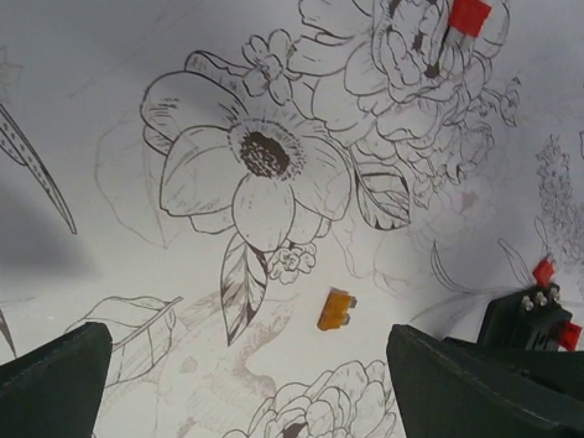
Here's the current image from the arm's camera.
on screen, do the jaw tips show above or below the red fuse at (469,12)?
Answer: below
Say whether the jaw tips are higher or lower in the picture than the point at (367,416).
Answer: higher
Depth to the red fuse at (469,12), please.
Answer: around 20.0 cm
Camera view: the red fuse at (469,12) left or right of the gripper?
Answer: right
